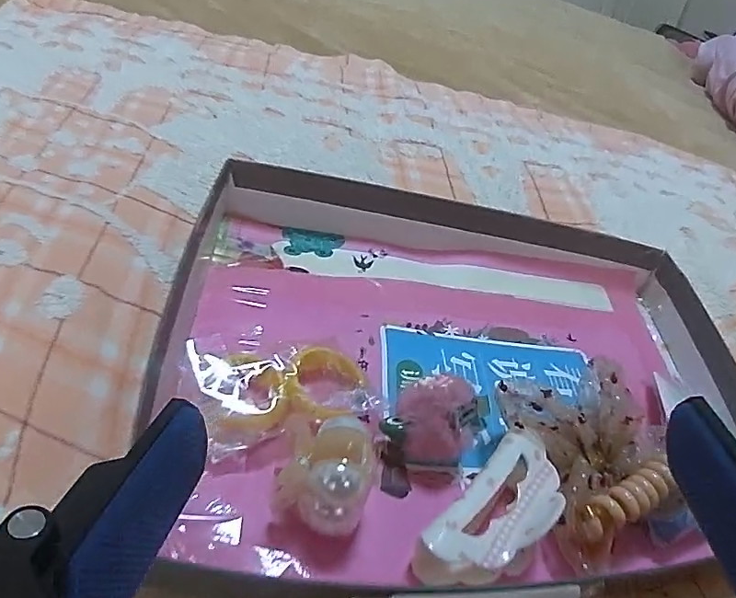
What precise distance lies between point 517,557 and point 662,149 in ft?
2.083

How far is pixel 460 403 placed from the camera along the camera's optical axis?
23.2 centimetres

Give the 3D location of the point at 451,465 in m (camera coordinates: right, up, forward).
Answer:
(0.035, -0.074, 0.240)

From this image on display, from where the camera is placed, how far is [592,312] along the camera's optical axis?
35.1 centimetres

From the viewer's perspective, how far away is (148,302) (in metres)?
0.268

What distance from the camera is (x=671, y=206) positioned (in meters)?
0.497

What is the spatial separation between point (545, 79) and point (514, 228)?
0.499m

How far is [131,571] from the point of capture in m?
0.080

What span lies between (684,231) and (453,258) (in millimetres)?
261

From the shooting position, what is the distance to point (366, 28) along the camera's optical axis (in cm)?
70.0

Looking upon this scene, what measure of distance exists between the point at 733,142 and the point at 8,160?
1066 millimetres

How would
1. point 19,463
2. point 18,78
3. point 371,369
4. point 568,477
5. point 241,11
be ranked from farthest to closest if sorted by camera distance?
1. point 241,11
2. point 18,78
3. point 371,369
4. point 568,477
5. point 19,463

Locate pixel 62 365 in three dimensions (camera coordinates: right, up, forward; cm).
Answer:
(-13.7, -3.2, 22.6)

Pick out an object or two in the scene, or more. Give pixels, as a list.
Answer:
- clear bag (259, 393)

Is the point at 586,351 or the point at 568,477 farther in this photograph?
the point at 586,351

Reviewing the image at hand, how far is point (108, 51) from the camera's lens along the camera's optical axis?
45.9 centimetres

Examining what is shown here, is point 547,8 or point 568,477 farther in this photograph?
point 547,8

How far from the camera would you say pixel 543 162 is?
0.482m
